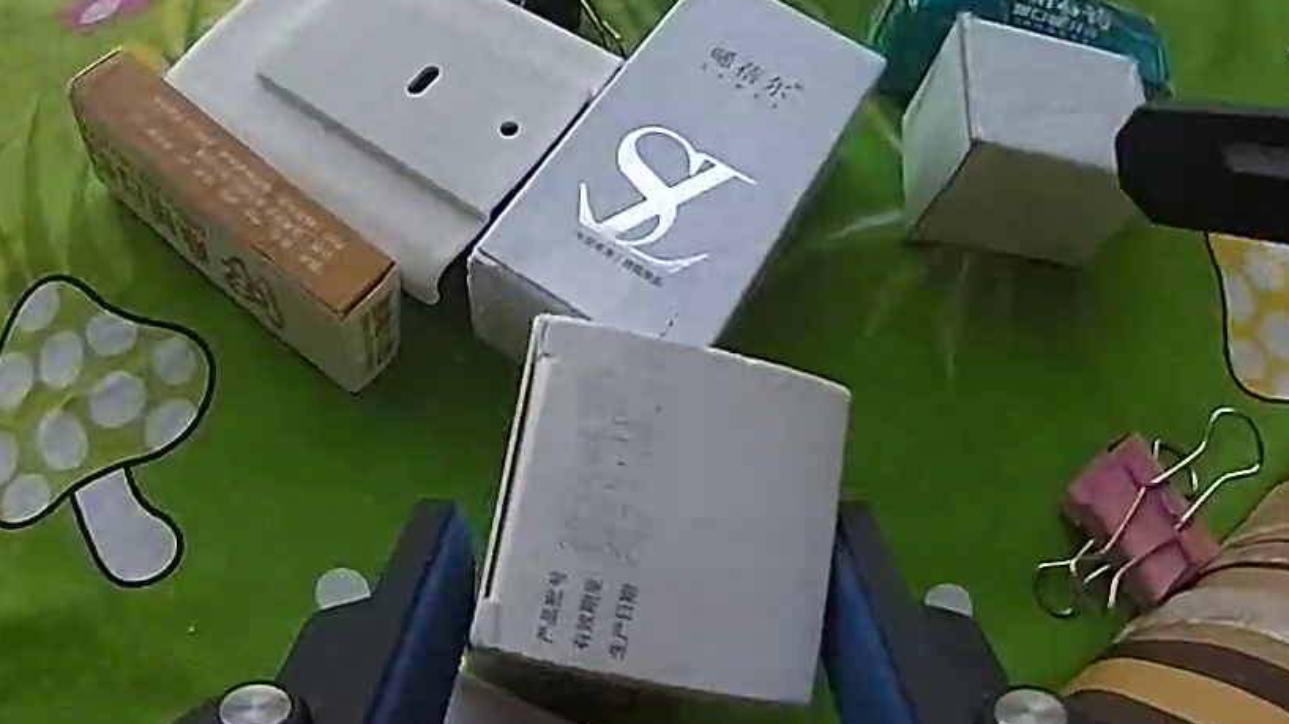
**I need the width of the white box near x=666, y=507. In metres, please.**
0.037

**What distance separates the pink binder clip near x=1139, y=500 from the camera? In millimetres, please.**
168

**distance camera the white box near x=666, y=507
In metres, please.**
0.103

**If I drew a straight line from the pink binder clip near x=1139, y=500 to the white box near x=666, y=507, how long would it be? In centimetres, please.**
11.7

